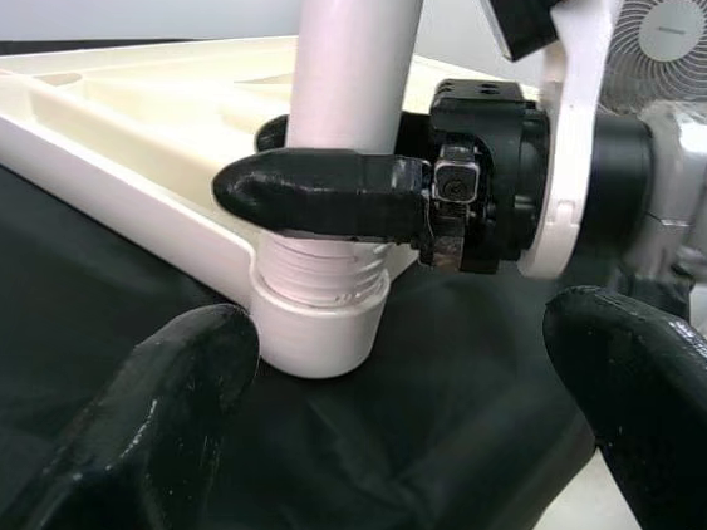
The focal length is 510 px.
The fan at (688, 28) lies at roughly 59.0 cm from the camera.
Point (96, 236) lies at roughly 25.5 cm from the camera.
Point (334, 408) lies at roughly 19.2 cm from the camera.
The leg at (348, 65) lies at roughly 14.6 cm from the camera.
The corner socket at (315, 324) lies at roughly 18.7 cm from the camera.
Point (290, 513) lies at roughly 15.5 cm from the camera.
The image puts point (464, 472) at a depth of 17.9 cm.
From the lens, point (476, 506) is about 16.9 cm away.
